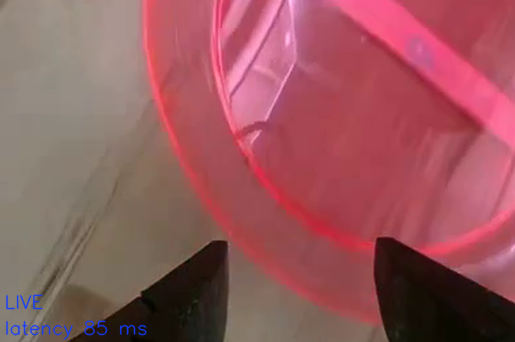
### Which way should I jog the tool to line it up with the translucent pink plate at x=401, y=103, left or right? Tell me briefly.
The answer is right.

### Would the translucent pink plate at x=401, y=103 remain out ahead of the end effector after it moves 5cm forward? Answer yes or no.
no

